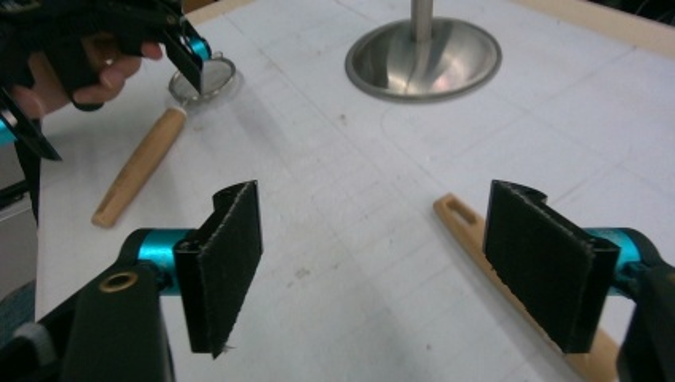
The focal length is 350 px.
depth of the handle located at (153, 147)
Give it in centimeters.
~29 centimeters.

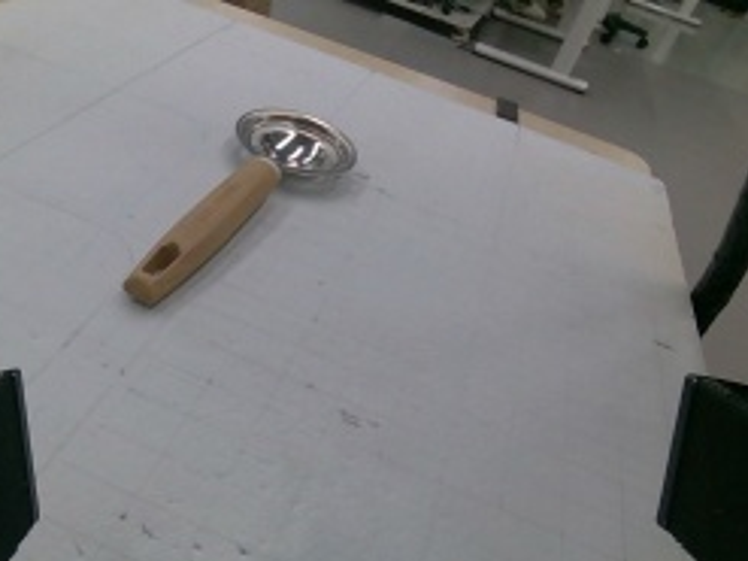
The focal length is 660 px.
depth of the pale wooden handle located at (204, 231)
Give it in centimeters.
~30 centimeters.

